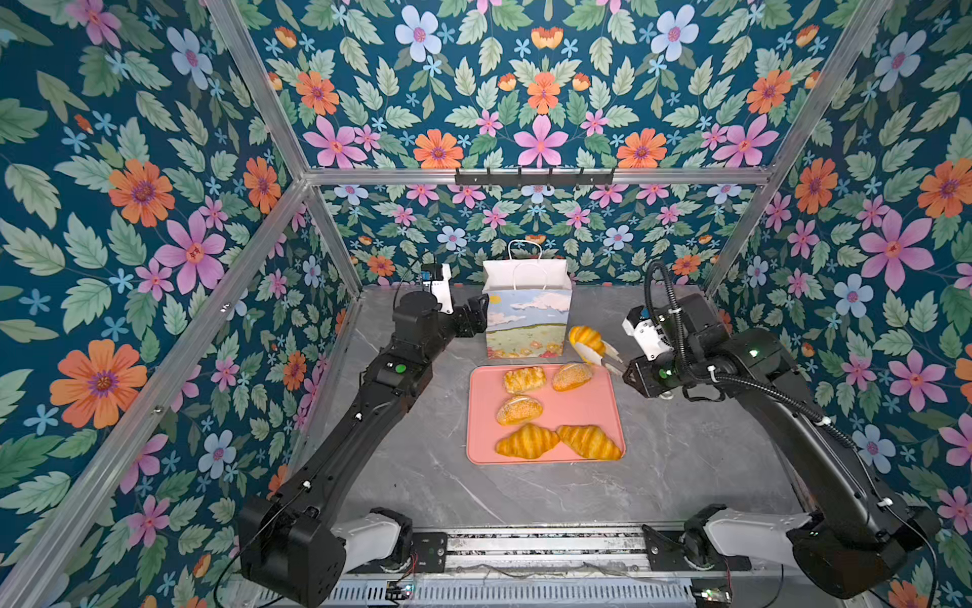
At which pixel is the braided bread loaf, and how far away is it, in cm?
(517, 381), 96.3 cm
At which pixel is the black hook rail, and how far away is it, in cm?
(520, 178), 92.3 cm
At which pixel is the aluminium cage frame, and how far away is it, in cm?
(106, 469), 48.5 cm
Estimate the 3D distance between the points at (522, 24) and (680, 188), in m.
0.56
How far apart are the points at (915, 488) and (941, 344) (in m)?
0.25
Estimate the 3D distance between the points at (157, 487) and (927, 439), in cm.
126.9
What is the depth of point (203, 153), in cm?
67.8
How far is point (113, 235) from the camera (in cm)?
53.0
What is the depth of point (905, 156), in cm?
64.7
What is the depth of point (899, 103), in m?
0.66
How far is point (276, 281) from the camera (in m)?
0.89
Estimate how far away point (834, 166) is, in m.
0.79
